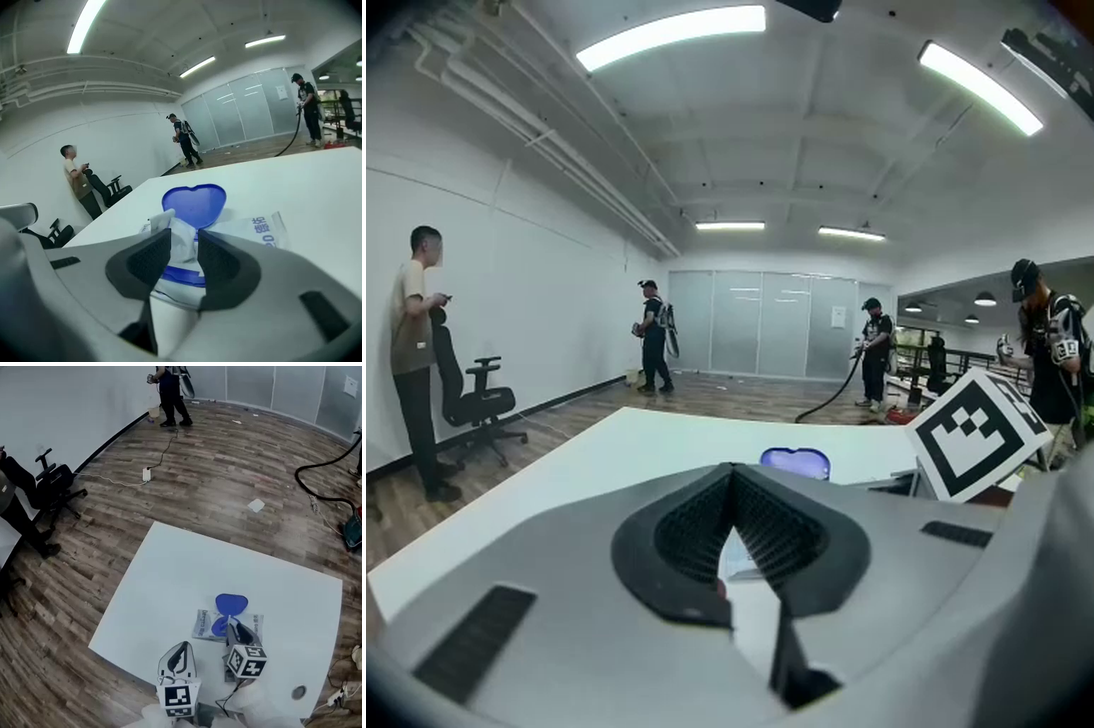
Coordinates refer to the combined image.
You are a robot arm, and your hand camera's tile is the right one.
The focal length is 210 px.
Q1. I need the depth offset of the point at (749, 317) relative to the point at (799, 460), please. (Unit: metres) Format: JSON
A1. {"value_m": 4.18}

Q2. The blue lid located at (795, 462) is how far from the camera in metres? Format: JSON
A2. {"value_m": 0.28}

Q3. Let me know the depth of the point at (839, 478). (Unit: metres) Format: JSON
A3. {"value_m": 0.30}

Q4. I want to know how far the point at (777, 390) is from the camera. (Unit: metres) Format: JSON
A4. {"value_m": 3.59}

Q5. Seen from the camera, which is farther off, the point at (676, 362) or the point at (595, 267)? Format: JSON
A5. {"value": "point at (676, 362)"}

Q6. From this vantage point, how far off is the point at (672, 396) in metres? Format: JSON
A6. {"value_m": 2.90}

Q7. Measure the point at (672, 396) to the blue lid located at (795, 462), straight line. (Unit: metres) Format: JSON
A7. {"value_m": 2.79}

